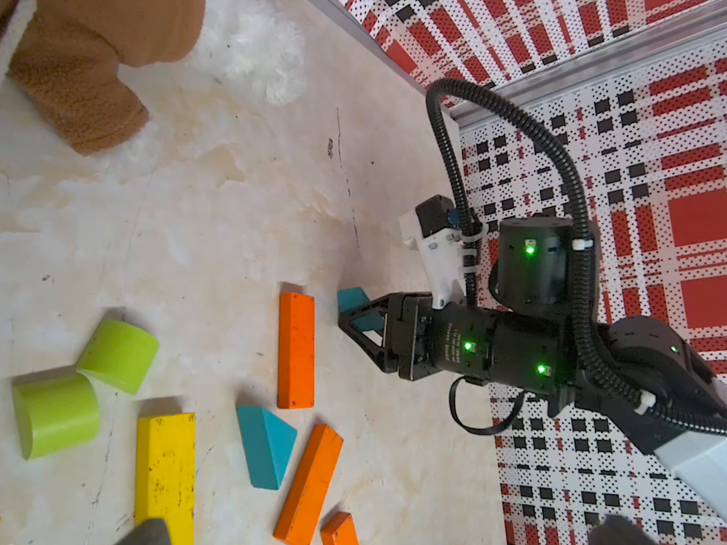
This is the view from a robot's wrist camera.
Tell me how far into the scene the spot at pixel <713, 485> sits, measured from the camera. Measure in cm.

26.3

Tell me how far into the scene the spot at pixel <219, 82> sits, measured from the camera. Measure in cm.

35.0

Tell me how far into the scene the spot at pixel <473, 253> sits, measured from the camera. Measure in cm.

37.8

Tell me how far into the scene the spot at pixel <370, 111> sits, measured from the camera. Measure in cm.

53.4

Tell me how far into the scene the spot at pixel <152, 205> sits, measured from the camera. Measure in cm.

29.0

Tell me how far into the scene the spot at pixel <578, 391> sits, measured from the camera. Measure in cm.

29.5

